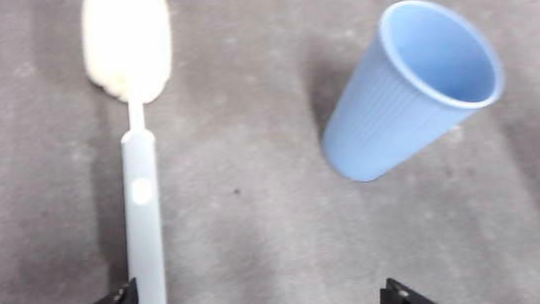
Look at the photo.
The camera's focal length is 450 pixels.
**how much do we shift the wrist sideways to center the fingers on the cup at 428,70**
Right by 4.6 inches

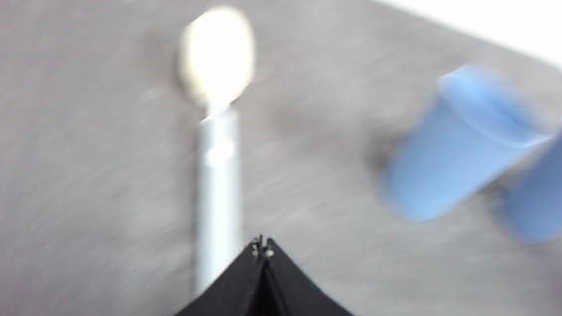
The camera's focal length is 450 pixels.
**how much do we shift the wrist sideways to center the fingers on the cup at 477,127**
Right by 5.9 inches

